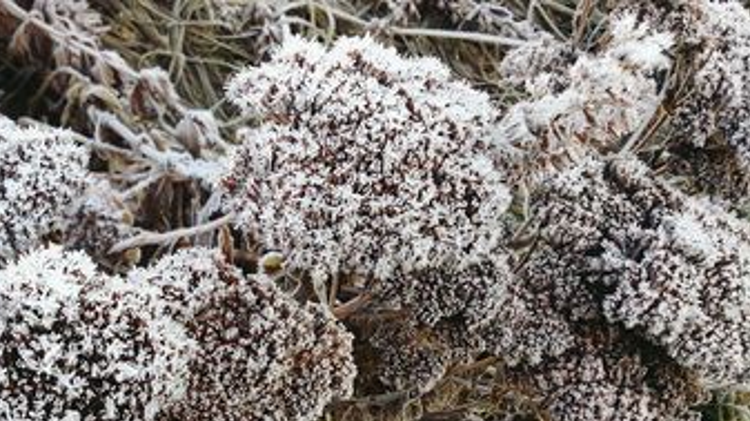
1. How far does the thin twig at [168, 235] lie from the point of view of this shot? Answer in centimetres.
61.2 centimetres.
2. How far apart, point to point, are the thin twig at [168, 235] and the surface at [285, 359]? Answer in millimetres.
77 millimetres.
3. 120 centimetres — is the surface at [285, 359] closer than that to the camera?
Yes.
